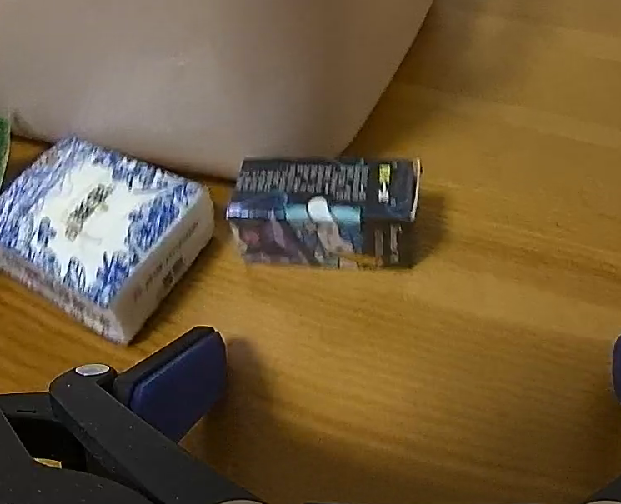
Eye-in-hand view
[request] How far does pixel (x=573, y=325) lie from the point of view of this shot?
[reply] 0.160 meters
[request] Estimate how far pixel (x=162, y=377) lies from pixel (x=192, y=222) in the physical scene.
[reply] 0.075 meters
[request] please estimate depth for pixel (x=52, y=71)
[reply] 0.179 meters
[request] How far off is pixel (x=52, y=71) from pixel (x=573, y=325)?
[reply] 0.174 meters
